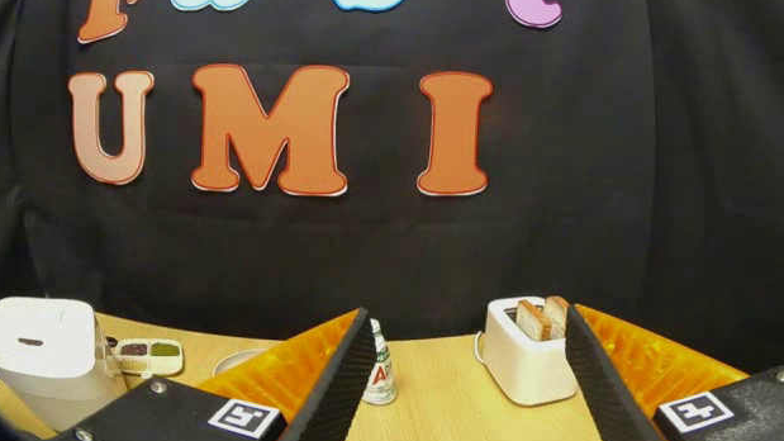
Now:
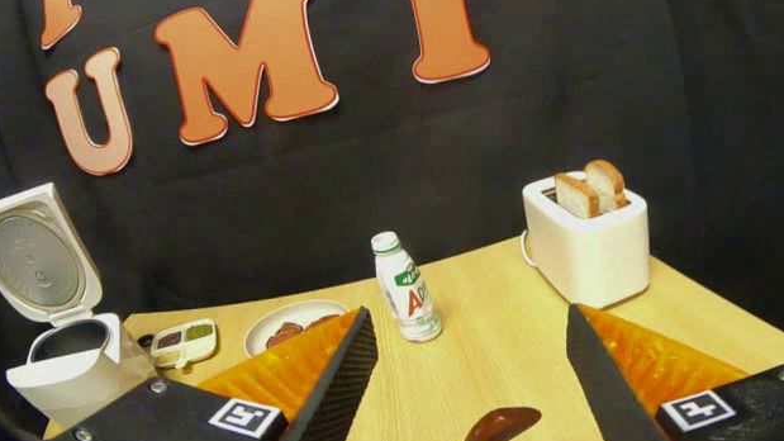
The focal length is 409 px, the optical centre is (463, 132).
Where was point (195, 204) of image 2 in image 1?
[187, 241]
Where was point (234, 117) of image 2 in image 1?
[247, 178]
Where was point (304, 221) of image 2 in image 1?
[284, 282]
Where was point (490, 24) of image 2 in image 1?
[495, 153]
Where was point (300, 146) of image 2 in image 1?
[299, 219]
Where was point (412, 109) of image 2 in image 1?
[407, 213]
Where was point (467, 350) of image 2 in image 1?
[415, 418]
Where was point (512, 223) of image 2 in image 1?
[469, 324]
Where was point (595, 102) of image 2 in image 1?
[567, 231]
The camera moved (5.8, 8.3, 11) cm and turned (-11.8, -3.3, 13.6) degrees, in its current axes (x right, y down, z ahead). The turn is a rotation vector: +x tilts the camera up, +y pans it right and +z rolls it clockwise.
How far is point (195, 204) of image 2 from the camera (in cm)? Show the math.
Same point in image 1: (187, 241)
Lens distortion: too large to triangulate
Estimated depth: about 75.2 cm
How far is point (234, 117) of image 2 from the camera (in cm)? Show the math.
Same point in image 1: (247, 178)
Lens distortion: too large to triangulate
Estimated depth: about 74.5 cm
